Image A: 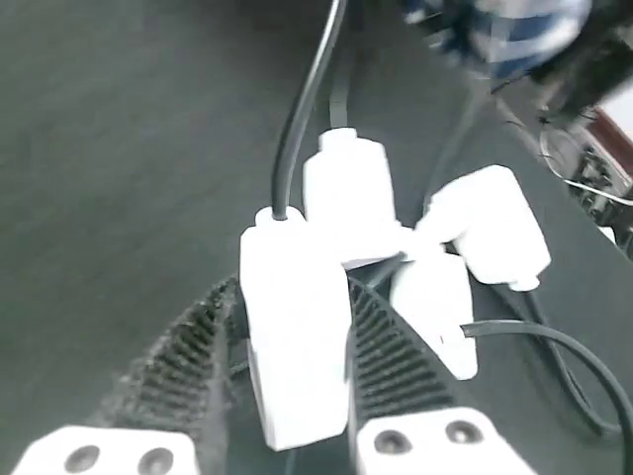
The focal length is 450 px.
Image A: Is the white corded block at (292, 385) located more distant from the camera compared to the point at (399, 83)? No.
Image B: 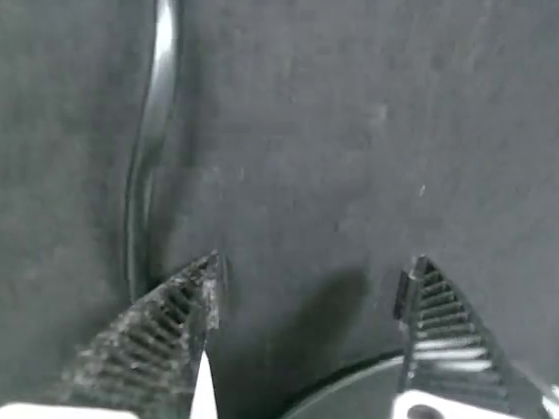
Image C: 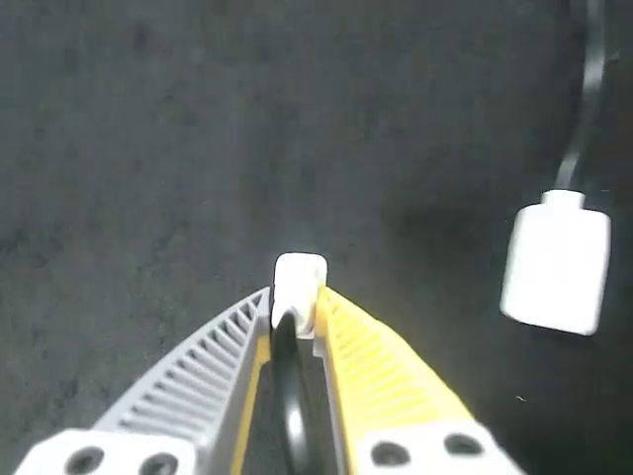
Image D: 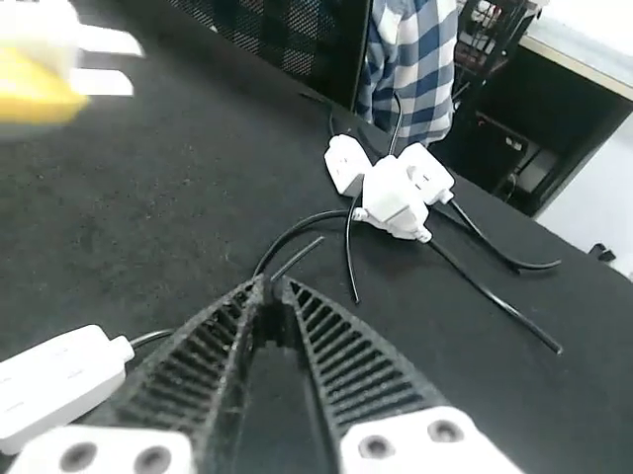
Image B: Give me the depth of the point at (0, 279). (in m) ~0.106 metres.
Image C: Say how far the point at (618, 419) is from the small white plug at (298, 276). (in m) ~0.164 metres.
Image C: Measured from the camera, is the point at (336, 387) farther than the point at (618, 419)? No.
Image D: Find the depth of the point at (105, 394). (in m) ~0.189 metres.
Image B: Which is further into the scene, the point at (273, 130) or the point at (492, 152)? The point at (492, 152).
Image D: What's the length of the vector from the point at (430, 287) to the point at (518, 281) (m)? ~0.090 metres.
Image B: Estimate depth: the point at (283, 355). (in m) ~0.138 metres.
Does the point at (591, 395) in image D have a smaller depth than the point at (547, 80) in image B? No.
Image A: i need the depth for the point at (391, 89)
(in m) ~0.246 metres.
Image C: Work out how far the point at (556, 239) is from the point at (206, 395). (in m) ~0.153 metres.
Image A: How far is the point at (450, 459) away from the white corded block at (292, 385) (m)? ~0.052 metres.
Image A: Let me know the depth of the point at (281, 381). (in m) ~0.118 metres.
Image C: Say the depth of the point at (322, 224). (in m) ~0.212 metres.
